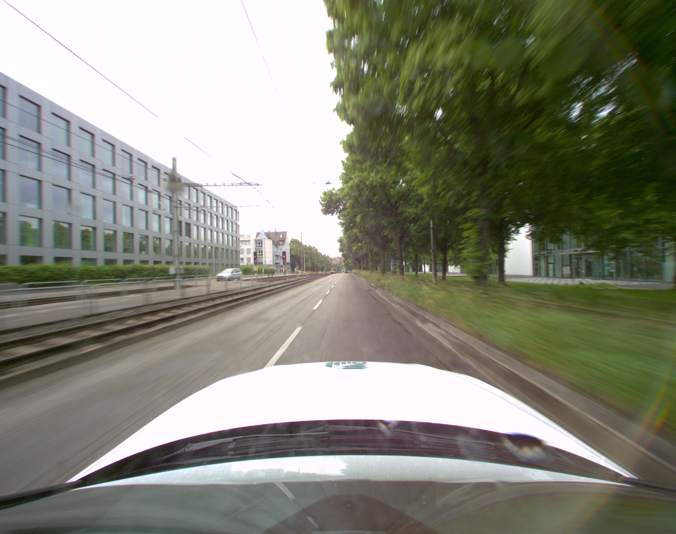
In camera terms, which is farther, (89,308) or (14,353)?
(89,308)

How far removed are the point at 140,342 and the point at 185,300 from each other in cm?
766

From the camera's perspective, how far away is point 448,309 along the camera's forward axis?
241 inches

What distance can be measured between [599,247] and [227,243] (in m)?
63.4

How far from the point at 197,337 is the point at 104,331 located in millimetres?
3207

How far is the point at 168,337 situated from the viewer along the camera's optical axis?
19.0ft

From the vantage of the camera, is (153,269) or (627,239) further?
(153,269)

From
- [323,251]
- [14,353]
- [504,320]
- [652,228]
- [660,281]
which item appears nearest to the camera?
[504,320]

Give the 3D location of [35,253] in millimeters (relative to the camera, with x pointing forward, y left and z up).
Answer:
(23130, 28058, 1108)

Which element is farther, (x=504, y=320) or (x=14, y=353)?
(x=14, y=353)

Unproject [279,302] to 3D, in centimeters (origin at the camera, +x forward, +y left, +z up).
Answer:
(1172, 294, -170)

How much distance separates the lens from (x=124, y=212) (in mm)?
32812

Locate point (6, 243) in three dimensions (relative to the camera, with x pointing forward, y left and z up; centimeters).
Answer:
(2135, 2838, 187)

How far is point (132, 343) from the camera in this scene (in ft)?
16.8

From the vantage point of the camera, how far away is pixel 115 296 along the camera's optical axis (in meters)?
14.5

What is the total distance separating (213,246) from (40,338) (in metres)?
53.6

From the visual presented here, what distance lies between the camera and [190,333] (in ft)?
20.3

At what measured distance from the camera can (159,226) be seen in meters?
38.9

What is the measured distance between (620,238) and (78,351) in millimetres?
24219

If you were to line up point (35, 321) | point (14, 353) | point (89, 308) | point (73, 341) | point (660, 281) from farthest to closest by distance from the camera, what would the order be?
point (660, 281) > point (89, 308) > point (35, 321) > point (73, 341) > point (14, 353)

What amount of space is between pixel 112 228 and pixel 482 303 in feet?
133

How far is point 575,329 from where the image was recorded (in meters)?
2.98

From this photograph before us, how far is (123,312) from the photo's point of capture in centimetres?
884
